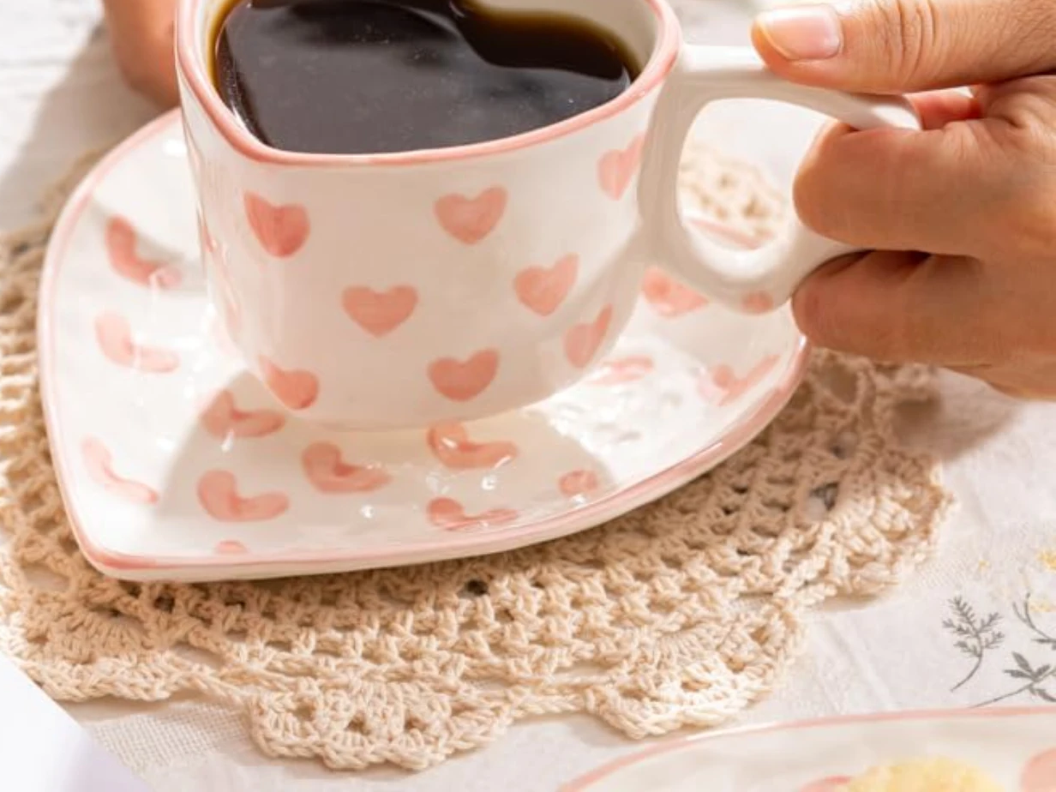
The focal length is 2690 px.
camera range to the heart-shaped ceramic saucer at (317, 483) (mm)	523
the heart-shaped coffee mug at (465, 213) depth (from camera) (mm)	482
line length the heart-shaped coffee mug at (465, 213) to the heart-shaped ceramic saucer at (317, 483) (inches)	2.9
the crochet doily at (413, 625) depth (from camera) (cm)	50.0
